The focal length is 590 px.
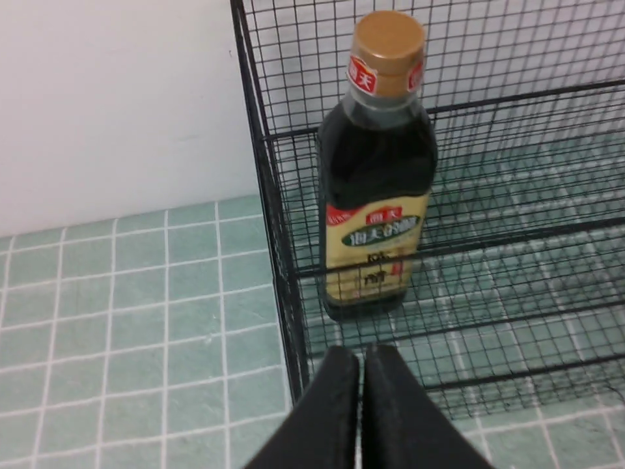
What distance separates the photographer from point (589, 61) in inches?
19.75

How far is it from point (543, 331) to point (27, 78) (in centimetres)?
44.0

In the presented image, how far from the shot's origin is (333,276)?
1.273 feet

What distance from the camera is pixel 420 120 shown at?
288mm

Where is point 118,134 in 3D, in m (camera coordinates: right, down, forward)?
(-0.158, -0.081, 0.492)

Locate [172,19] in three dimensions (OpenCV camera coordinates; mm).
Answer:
(-96, -147, 413)

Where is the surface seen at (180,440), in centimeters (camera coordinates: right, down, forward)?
(-9.9, 15.5, 45.0)

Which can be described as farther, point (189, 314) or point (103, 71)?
point (189, 314)

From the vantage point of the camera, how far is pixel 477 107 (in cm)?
50.4

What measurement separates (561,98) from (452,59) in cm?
12.7

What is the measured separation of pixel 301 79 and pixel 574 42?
0.754ft

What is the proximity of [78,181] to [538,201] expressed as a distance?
1.375 feet

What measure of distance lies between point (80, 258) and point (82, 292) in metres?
0.037

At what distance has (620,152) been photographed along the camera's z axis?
57.7cm

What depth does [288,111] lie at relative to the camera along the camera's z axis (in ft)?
1.615

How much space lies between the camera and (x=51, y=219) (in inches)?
22.32

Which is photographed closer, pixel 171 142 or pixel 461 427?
pixel 461 427

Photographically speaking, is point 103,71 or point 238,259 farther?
point 238,259

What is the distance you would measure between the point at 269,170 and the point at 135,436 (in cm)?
23.0

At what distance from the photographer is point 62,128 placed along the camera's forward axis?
47.9 cm

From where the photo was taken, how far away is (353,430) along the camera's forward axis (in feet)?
0.283
